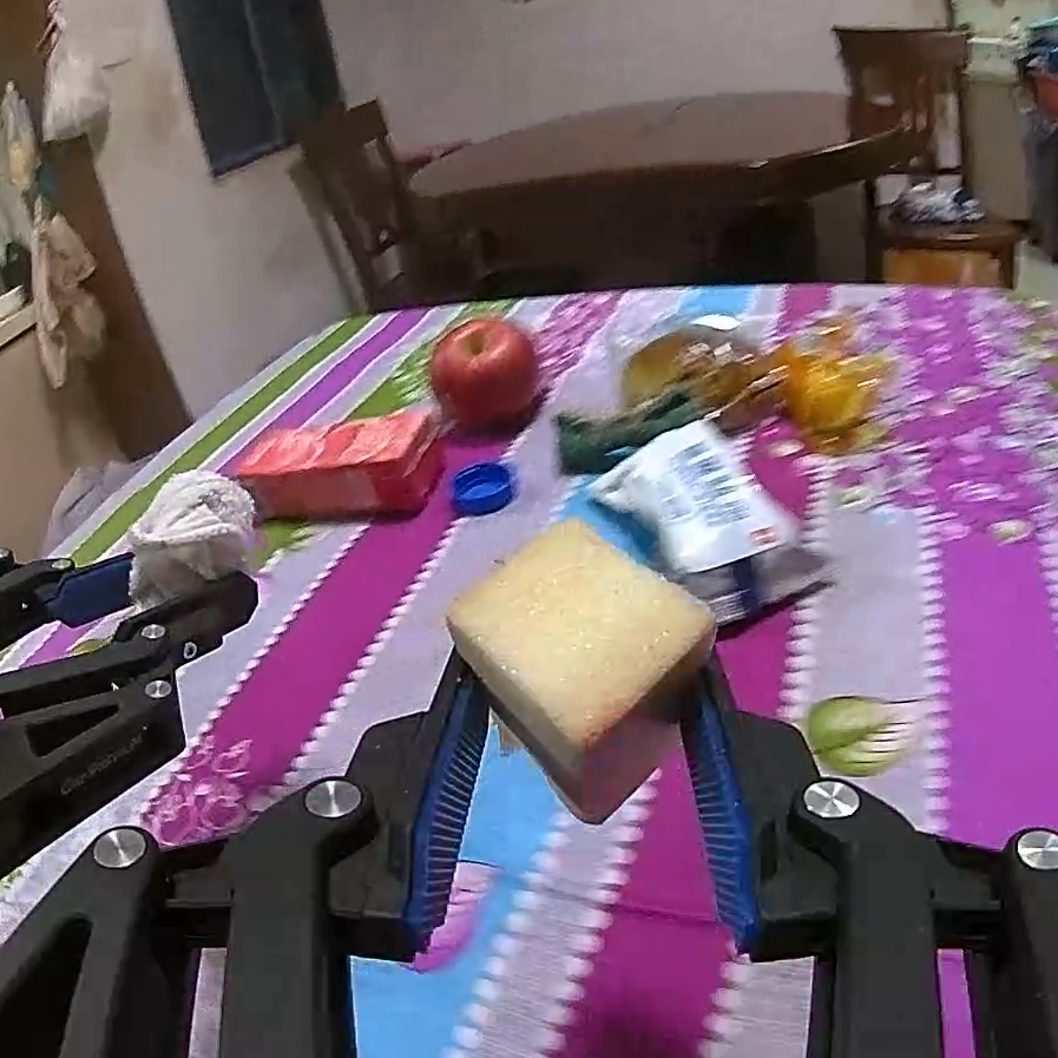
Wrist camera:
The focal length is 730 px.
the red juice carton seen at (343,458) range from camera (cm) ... 42.7
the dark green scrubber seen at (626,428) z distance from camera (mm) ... 416
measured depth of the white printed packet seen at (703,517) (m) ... 0.313
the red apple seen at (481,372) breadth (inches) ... 2.9
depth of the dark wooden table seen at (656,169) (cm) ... 115.3
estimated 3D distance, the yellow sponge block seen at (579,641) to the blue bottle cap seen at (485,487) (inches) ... 13.3
